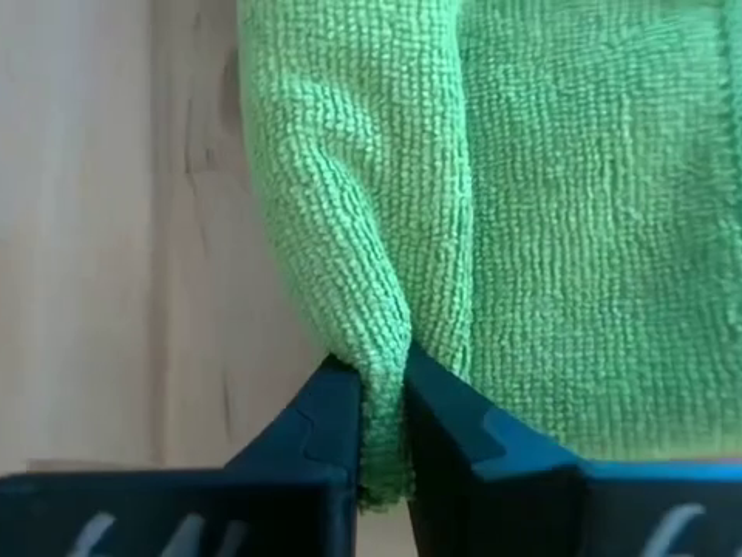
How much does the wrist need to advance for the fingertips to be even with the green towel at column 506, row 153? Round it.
Looks like 2 cm.
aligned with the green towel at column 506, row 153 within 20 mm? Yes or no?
no
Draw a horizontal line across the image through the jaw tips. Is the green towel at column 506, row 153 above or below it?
The green towel at column 506, row 153 appears above the jaw tips in the image.
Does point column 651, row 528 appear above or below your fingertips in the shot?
In the shot, point column 651, row 528 is below the fingertips.
